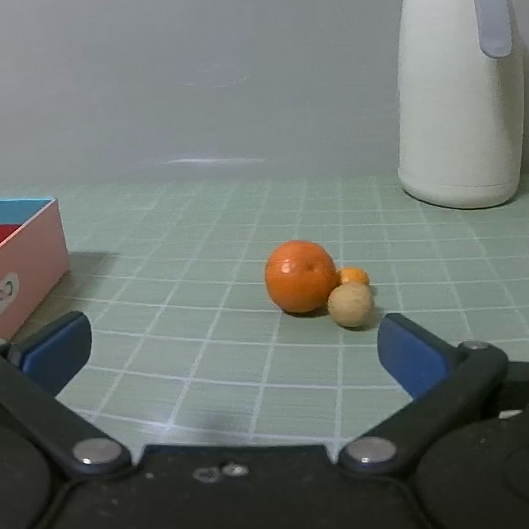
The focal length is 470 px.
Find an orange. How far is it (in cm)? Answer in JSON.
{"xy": [301, 275], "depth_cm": 26.5}
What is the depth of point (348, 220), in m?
0.414
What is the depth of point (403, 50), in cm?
41.2
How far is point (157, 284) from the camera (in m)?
0.334
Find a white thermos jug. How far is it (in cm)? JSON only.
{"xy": [460, 64], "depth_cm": 36.2}
